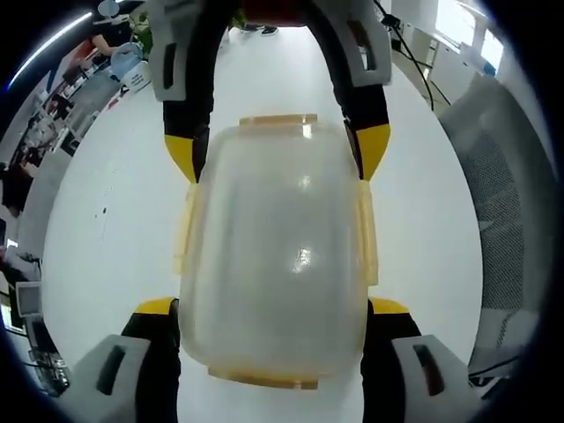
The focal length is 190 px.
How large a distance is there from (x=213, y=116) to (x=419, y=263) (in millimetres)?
334

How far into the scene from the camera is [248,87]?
0.273m

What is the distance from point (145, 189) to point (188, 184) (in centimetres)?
8.1

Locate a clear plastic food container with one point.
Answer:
[273, 229]

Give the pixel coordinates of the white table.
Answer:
[106,220]

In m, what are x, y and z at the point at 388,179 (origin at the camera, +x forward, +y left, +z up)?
(0.180, -0.123, 0.038)

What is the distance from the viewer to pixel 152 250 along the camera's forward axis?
18.3cm

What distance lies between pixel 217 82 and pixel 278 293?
0.392m

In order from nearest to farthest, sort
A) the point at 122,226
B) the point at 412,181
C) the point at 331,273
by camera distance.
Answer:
the point at 331,273, the point at 412,181, the point at 122,226

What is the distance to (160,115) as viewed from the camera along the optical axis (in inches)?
11.45

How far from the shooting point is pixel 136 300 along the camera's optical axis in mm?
162

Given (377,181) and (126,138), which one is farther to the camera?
(126,138)

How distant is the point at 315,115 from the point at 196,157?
175 millimetres

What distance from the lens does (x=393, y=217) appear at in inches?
6.47

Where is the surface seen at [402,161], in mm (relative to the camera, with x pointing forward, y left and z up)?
(186, -152, 63)

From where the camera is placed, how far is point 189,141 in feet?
0.318

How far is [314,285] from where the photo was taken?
14.9cm

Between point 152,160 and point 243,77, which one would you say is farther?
point 243,77

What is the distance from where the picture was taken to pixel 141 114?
0.319m
